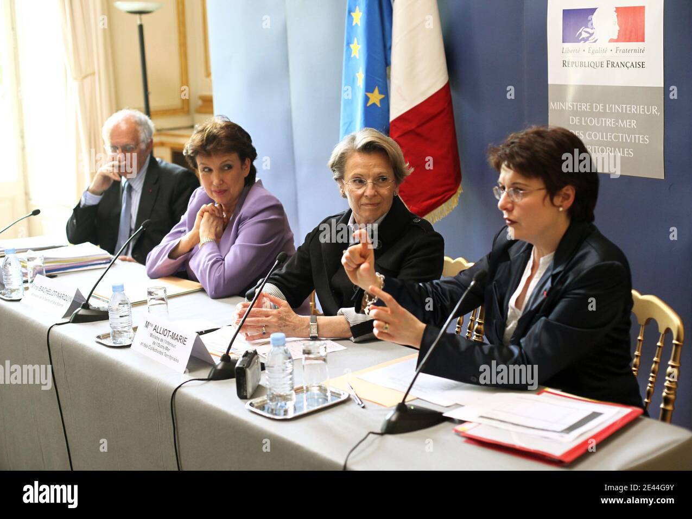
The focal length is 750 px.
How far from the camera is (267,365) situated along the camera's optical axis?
6.00ft

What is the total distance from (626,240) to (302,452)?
5.71 ft

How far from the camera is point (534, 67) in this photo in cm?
303

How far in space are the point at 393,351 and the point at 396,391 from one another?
347mm

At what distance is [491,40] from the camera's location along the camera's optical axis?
3.16m

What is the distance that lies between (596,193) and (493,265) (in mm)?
380

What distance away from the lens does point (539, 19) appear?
297 centimetres

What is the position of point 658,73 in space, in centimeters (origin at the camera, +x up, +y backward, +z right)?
(64, -260, 108)

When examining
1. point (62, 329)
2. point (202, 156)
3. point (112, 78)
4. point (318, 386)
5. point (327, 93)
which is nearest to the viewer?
point (318, 386)

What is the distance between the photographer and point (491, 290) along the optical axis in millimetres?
2157

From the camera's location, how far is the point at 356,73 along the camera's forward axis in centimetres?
342

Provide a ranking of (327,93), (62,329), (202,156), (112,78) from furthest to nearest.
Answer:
(112,78), (327,93), (202,156), (62,329)

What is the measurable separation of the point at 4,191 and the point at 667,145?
5132 mm

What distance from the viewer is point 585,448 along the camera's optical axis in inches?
56.6

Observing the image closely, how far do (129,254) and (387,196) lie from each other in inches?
68.1

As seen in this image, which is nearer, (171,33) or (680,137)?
(680,137)

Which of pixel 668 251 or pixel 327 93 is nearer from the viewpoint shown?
pixel 668 251

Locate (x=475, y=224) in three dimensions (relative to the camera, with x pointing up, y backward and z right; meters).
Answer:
(0.16, -3.36, 0.58)

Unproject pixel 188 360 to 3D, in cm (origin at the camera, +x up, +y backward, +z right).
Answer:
(-28, -208, -43)

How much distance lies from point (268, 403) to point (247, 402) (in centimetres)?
7

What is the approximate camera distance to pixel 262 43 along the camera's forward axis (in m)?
4.35

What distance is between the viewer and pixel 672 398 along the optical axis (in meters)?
1.94

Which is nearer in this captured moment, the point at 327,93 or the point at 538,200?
the point at 538,200
